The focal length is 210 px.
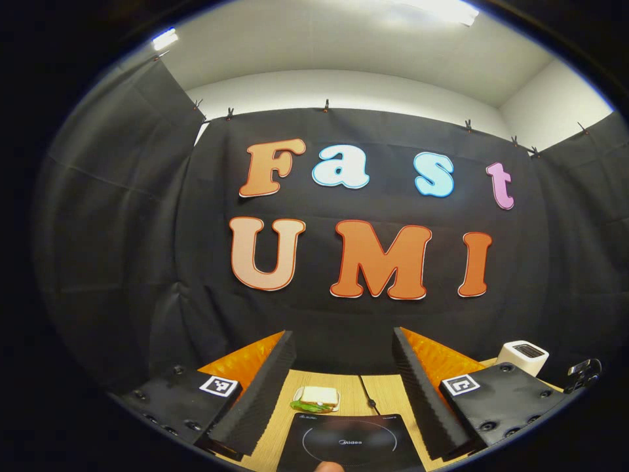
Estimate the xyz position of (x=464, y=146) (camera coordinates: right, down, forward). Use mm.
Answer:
(744, -525, 766)

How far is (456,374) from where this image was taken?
6.2 cm

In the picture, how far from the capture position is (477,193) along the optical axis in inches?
26.94

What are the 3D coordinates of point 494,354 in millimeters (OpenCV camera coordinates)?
(791, 624, 524)

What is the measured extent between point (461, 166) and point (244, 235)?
0.99 metres

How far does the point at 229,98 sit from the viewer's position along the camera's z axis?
1.86m

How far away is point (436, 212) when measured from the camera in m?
0.69

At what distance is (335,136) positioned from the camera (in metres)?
0.85

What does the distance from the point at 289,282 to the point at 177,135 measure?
3.098 ft

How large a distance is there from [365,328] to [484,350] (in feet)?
1.95

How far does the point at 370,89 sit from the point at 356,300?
1884 mm

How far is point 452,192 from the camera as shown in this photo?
0.70 m

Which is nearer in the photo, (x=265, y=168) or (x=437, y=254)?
(x=437, y=254)

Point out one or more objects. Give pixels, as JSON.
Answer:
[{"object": "cooktop", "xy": [348, 442]}, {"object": "sandwich", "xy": [316, 398]}]

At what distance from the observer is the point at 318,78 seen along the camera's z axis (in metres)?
1.44

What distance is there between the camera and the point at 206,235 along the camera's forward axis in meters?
0.80

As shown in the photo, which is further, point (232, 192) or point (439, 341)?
point (232, 192)

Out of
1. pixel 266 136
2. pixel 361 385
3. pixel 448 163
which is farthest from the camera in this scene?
pixel 266 136
